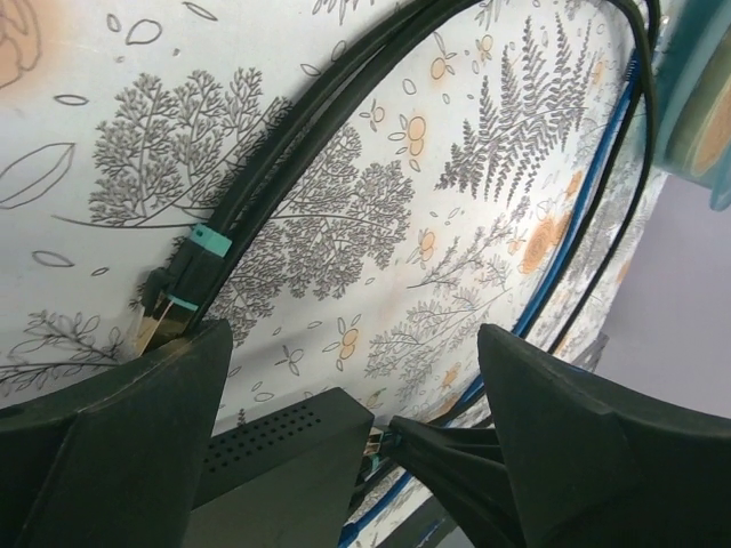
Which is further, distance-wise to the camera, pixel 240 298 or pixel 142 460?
pixel 240 298

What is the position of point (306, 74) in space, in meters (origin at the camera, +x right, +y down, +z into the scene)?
(-0.015, -0.061, 0.134)

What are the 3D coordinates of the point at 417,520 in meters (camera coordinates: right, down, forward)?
(0.056, 0.222, 0.409)

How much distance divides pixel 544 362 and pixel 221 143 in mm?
102

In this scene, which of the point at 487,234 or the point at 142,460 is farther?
the point at 487,234

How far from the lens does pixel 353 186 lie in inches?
6.65

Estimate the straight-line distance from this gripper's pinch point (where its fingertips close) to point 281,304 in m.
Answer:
0.033

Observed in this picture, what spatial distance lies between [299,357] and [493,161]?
5.66 inches

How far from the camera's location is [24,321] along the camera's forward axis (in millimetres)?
107

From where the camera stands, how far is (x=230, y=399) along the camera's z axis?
168mm

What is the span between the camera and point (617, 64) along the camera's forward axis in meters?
0.304

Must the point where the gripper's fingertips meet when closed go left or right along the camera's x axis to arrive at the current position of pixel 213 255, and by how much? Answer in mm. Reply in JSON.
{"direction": "left", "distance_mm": 40}

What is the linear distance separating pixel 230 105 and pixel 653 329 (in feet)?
2.447

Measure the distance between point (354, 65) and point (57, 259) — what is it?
0.101 metres

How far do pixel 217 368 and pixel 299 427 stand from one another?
60 millimetres

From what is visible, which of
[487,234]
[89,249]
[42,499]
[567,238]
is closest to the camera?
[42,499]

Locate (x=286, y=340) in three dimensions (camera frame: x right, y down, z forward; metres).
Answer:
(-0.028, 0.025, 0.177)

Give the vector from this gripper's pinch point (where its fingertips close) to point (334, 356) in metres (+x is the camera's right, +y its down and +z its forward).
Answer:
(-0.009, 0.018, 0.056)

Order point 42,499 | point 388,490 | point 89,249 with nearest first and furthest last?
point 42,499 → point 89,249 → point 388,490

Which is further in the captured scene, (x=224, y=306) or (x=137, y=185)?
(x=224, y=306)

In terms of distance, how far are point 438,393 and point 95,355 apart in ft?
0.783

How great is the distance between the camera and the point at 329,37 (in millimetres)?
135

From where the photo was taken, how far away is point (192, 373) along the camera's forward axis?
4.64 inches

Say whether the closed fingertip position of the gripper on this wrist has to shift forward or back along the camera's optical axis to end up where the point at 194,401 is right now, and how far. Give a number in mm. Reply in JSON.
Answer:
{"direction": "back", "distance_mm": 30}

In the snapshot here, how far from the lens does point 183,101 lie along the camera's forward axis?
0.369 ft

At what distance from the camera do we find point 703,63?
1.131 ft

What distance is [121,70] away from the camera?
0.328 feet
